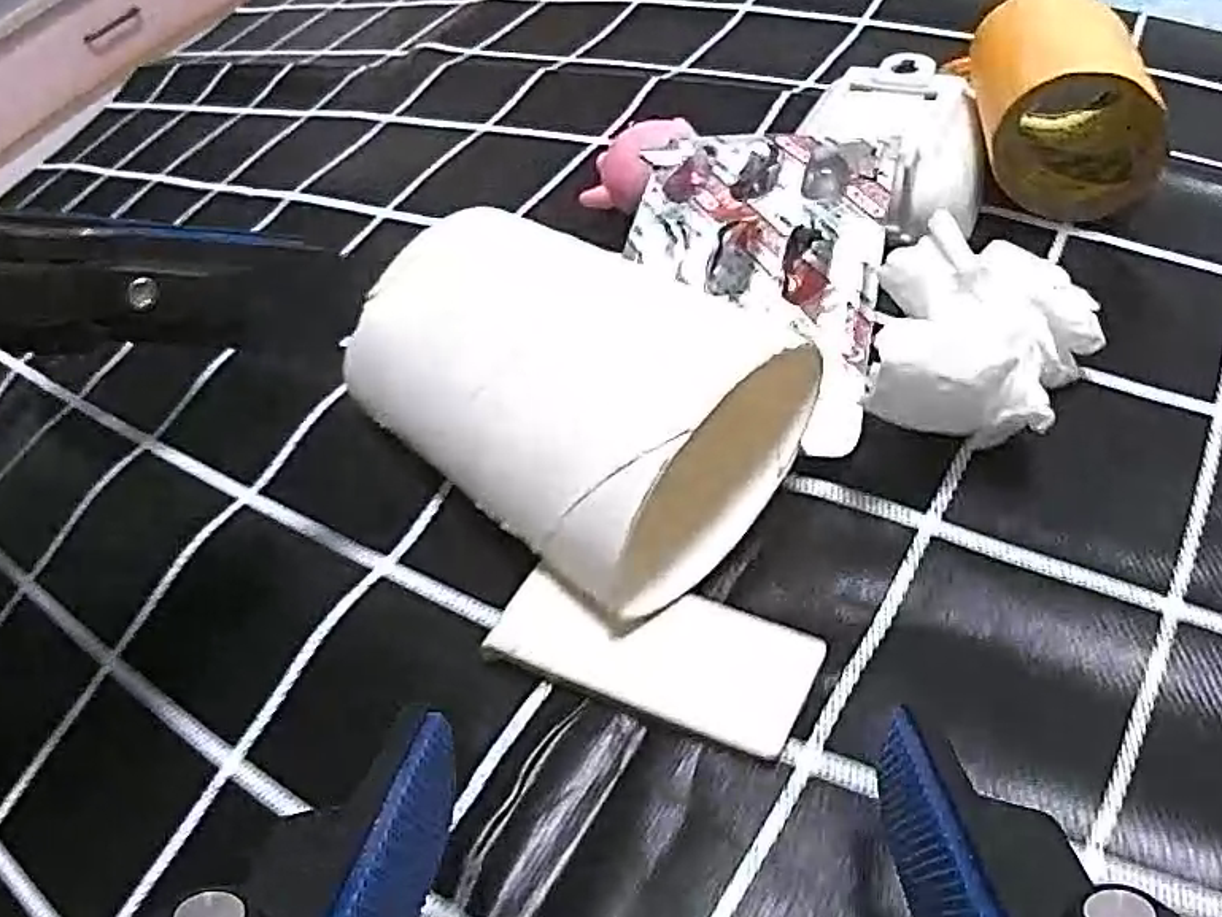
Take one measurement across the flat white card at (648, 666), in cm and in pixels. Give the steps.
True span ≈ 1.9 cm
Edge pixels: (633, 710), (668, 609)
Apparent span = √((668 − 633)² + (710 − 609)²) = 107 px
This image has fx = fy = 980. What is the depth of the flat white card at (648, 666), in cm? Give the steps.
Distance = focal length × true span ÷ apparent span = 980 × 1.9 ÷ 107 = 17.4 cm
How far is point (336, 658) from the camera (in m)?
0.183
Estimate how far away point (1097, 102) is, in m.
0.206
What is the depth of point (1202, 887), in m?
0.127
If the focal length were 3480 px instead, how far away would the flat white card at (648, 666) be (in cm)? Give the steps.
Distance = focal length × true span ÷ apparent span = 3480 × 1.9 ÷ 107 = 61.8 cm
